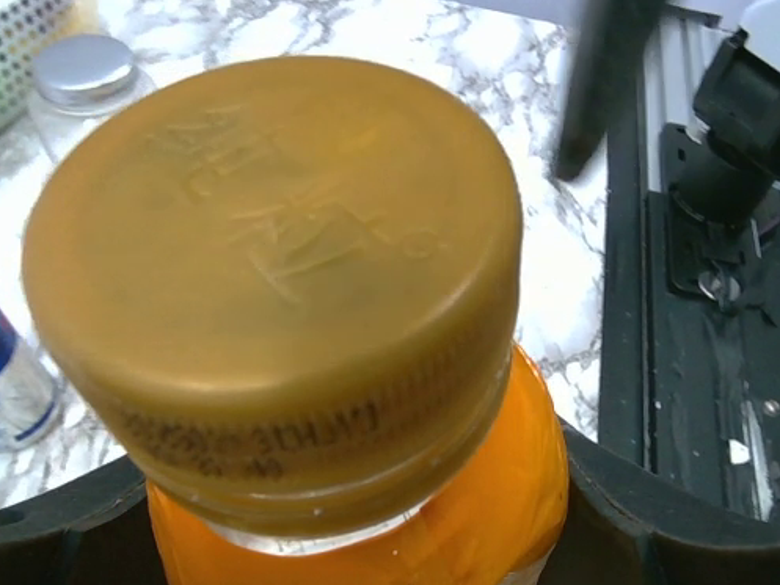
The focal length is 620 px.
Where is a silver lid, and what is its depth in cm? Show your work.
Pixel: (80, 69)
Edge pixels: (34, 83), (133, 58)
Size in pixels = sqrt((133 - 34)^2 + (83 - 58)^2) = 102 px
True size ≈ 5.2 cm
Distance = focal length * true size / size in pixels = 620 * 5.2 / 102 = 31.6 cm
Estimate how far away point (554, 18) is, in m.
0.71
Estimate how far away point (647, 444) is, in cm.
38.7
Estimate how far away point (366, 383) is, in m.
0.04
